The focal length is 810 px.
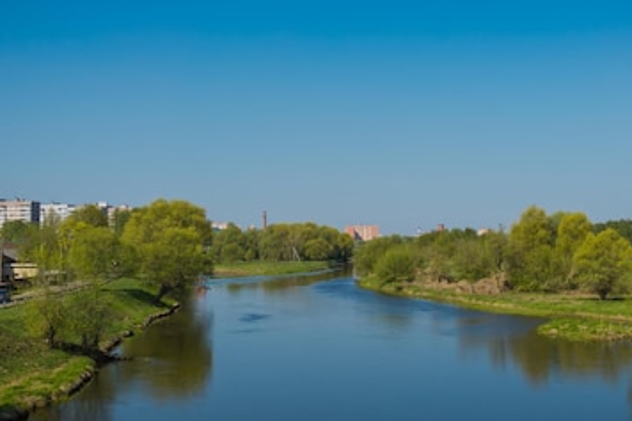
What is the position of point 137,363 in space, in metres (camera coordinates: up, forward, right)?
(-7.78, 42.93, -9.02)

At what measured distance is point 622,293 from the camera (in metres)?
74.8

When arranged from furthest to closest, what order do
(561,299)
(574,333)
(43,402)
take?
(561,299) → (574,333) → (43,402)

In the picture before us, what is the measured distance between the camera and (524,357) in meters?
43.5

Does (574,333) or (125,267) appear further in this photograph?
(125,267)

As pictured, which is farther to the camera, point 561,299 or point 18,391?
point 561,299

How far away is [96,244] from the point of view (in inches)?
2905

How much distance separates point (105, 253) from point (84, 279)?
384cm

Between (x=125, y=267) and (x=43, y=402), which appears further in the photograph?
(x=125, y=267)

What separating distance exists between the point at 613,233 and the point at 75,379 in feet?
170

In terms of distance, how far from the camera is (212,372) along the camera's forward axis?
40.3 m

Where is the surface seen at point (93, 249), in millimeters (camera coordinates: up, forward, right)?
(-3341, 72739, -19098)

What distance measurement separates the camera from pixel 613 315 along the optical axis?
58.2 m

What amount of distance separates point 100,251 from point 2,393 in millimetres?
41295

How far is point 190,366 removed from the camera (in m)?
41.8

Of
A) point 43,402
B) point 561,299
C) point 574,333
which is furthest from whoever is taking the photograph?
point 561,299

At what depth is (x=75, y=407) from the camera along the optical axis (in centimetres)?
3259

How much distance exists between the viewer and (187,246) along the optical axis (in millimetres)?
79592

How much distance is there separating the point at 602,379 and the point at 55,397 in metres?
23.8

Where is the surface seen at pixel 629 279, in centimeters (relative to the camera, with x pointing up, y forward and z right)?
(-681, 7727, 3063)

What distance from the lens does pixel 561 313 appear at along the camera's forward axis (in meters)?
62.8

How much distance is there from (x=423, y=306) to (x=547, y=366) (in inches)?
1351

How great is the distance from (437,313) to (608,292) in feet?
53.6
